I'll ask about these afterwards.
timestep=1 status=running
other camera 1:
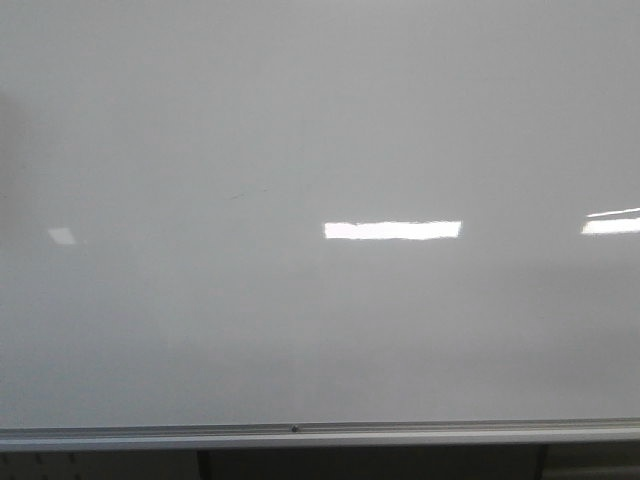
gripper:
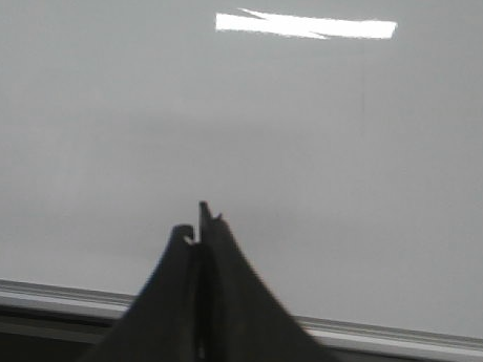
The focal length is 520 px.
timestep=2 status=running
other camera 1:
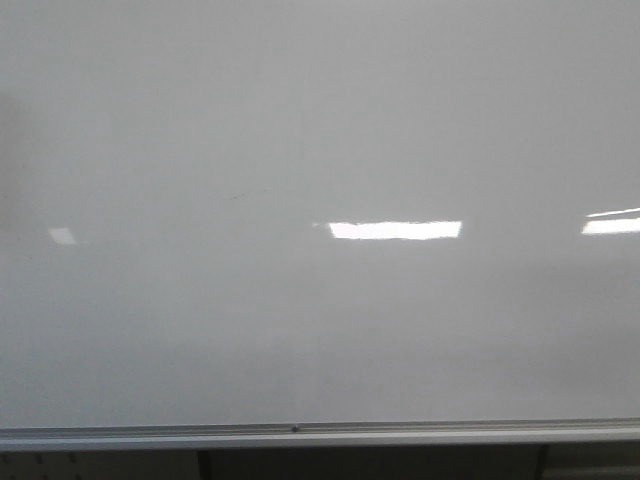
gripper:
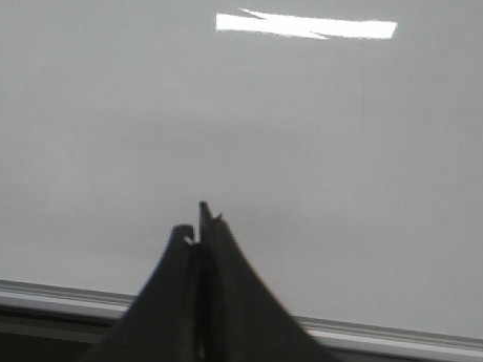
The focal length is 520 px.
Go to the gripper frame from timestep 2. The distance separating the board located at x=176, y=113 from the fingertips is 238 millimeters.
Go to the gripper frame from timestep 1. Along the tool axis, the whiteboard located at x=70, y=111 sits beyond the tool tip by 241 millimeters.
